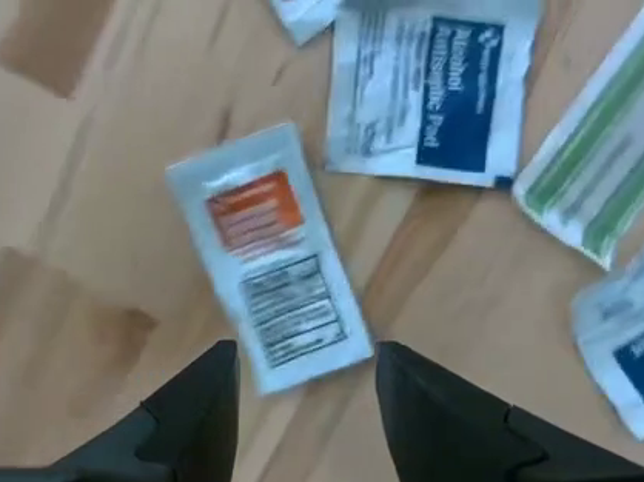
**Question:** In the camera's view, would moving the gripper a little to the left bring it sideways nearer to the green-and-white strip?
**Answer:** no

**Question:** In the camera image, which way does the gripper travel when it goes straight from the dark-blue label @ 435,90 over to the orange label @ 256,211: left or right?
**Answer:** left

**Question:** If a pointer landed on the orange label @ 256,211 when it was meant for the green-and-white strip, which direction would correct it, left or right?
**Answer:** right

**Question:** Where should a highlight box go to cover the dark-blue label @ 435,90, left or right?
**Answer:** right

